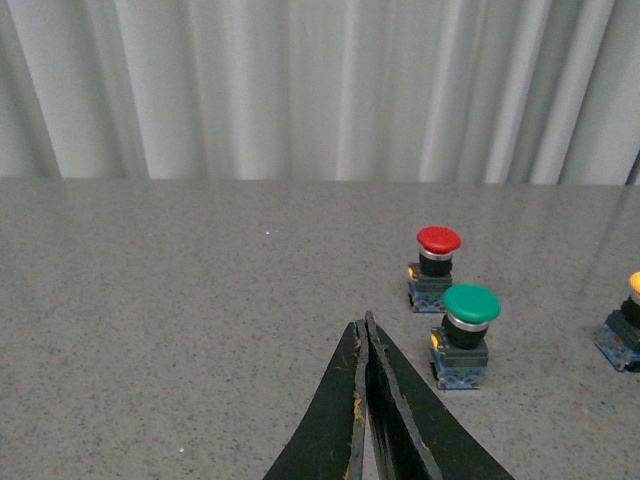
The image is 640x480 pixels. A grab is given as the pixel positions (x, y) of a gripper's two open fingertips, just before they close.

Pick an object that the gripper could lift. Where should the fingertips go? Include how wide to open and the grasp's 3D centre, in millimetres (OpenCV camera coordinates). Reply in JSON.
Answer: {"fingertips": [[421, 321], [507, 346]], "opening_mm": 59, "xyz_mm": [101, 62, 281]}

